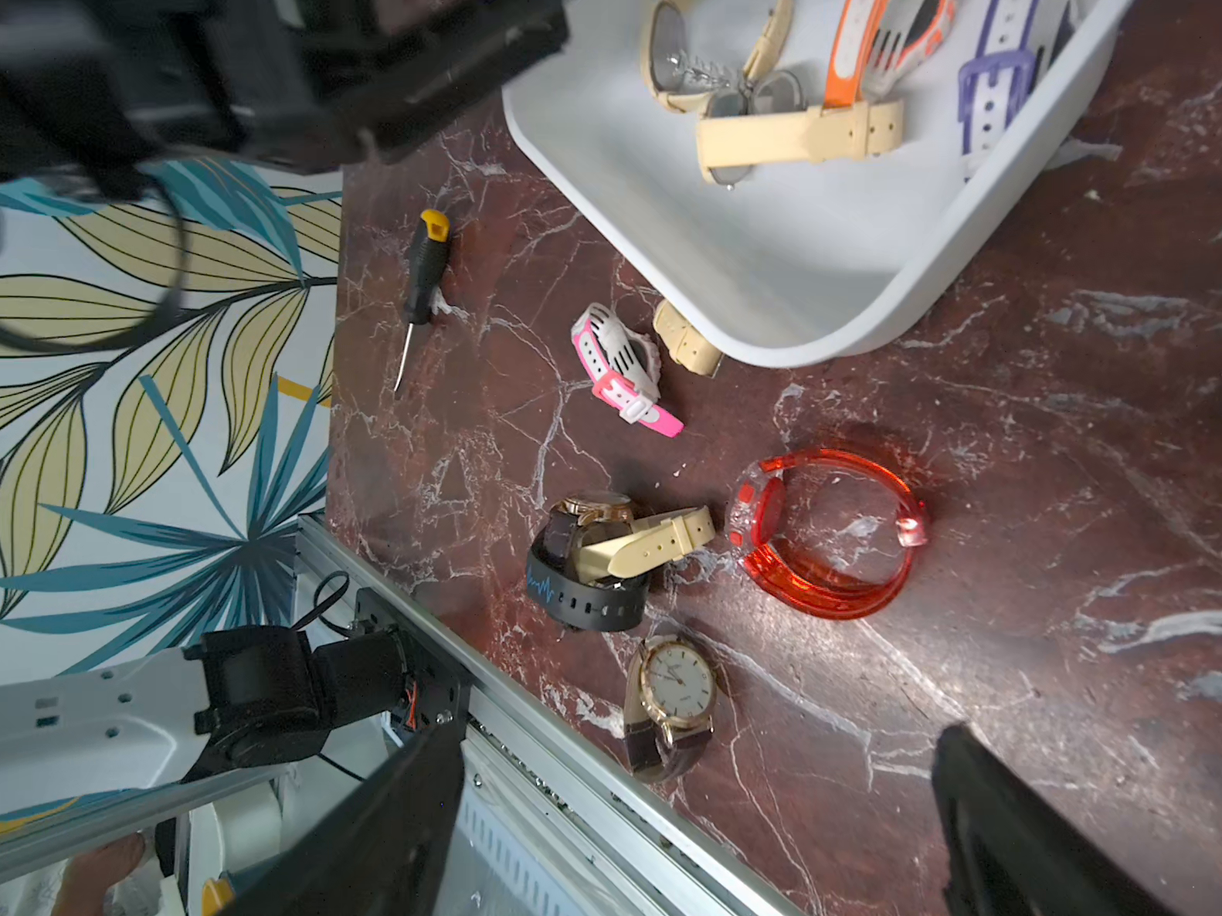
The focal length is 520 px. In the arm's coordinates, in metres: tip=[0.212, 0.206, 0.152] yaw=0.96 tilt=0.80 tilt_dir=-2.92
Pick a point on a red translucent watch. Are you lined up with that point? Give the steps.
Red translucent watch: at (757, 511)
Spot straight below the gripper: (906, 604)
Error right in the picture ≈ -0.049 m
Error up in the picture ≈ 0.034 m
Picture right, in the arm's axes = (cos(yaw), sin(yaw)) = (cos(0.96), sin(0.96)) = (0.574, 0.819)
Picture up, in the arm's axes = (-sin(yaw), cos(yaw)) = (-0.819, 0.574)
Move = error right × picture right + error up × picture up = -0.049 × (0.574, 0.819) + 0.034 × (-0.819, 0.574) = (-0.056, -0.021) m
Goal = tip + move = (0.212, 0.206) + (-0.056, -0.021) = (0.156, 0.185) m
Distance to move = √((-0.056)² + (-0.021)²) = 0.060 m
Lined up (within 0.02 m)? 0.060 ≥ 0.02, so no
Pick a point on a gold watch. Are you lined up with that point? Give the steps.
Gold watch: at (677, 690)
Spot straight below the gripper: (906, 604)
Error right in the picture ≈ -0.100 m
Error up in the picture ≈ -0.048 m
Picture right, in the arm's axes = (cos(yaw), sin(yaw)) = (cos(0.96), sin(0.96)) = (0.574, 0.819)
Picture up, in the arm's axes = (-sin(yaw), cos(yaw)) = (-0.819, 0.574)
Move = error right × picture right + error up × picture up = -0.100 × (0.574, 0.819) + (-0.048) × (-0.819, 0.574) = (-0.018, -0.109) m
Goal = tip + move = (0.212, 0.206) + (-0.018, -0.109) = (0.194, 0.097) m
Distance to move = √((-0.018)² + (-0.109)²) = 0.110 m
Lined up (within 0.02 m)? 0.110 ≥ 0.02, so no
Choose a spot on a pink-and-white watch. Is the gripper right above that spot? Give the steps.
Pink-and-white watch: at (621, 364)
Spot straight below the gripper: (906, 604)
Error right in the picture ≈ -0.126 m
Error up in the picture ≈ 0.100 m
Picture right, in the arm's axes = (cos(yaw), sin(yaw)) = (cos(0.96), sin(0.96)) = (0.574, 0.819)
Picture up, in the arm's axes = (-sin(yaw), cos(yaw)) = (-0.819, 0.574)
Move = error right × picture right + error up × picture up = -0.126 × (0.574, 0.819) + 0.100 × (-0.819, 0.574) = (-0.154, -0.046) m
Goal = tip + move = (0.212, 0.206) + (-0.154, -0.046) = (0.058, 0.160) m
Distance to move = √((-0.154)² + (-0.046)²) = 0.161 m
Lined up (within 0.02 m)? 0.161 ≥ 0.02, so no
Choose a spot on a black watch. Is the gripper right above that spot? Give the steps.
Black watch: at (585, 598)
Spot straight below the gripper: (906, 604)
Error right in the picture ≈ -0.129 m
Error up in the picture ≈ -0.006 m
Picture right, in the arm's axes = (cos(yaw), sin(yaw)) = (cos(0.96), sin(0.96)) = (0.574, 0.819)
Picture up, in the arm's axes = (-sin(yaw), cos(yaw)) = (-0.819, 0.574)
Move = error right × picture right + error up × picture up = -0.129 × (0.574, 0.819) + (-0.006) × (-0.819, 0.574) = (-0.069, -0.109) m
Goal = tip + move = (0.212, 0.206) + (-0.069, -0.109) = (0.143, 0.097) m
Distance to move = √((-0.069)² + (-0.109)²) = 0.129 m
Lined up (within 0.02 m)? 0.129 ≥ 0.02, so no
